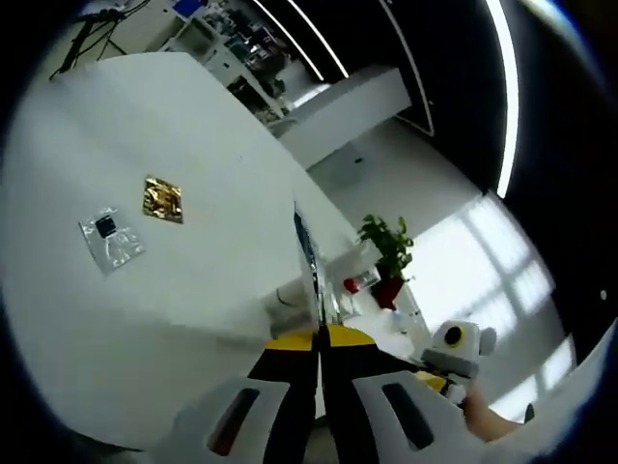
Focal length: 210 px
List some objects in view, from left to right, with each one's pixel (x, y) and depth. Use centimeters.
- gold foil packet: [161, 198]; 22.1 cm
- red object: [350, 284]; 29.6 cm
- red object: [385, 291]; 106.6 cm
- green potted plant: [394, 246]; 100.6 cm

